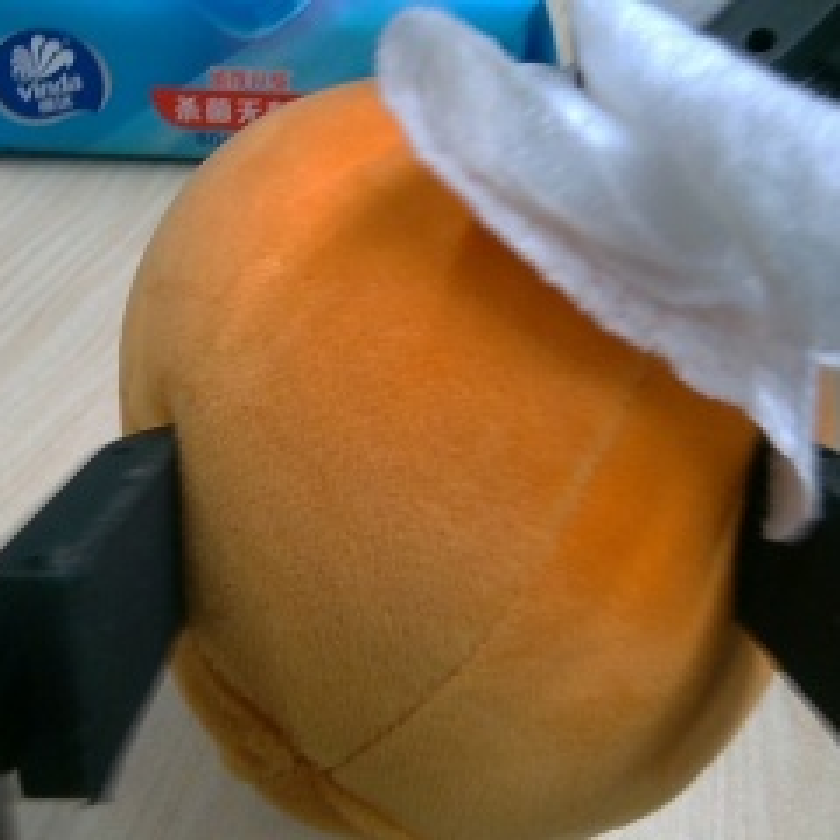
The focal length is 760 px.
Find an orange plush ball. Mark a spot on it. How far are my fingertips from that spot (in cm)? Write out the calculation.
Where the fingertips would meet: at (456, 470), depth ≈ 11.4 cm
Orange plush ball: at (470, 670), depth ≈ 7.3 cm
Ahead = object depth - fingertip depth = 7.3 - 11.4 = -4.1 cm
Right of the fingertips ≈ -0.2 cm
Down from the fingertips ≈ 1.7 cm
Total distance = sqrt(ahead^2 + right^2 + down^2) = sqrt((-4.1)^2 + (-0.2)^2 + 1.7^2) = 4.4 cm
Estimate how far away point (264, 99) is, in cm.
24.5
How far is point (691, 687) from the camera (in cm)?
8.1
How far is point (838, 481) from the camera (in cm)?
7.4
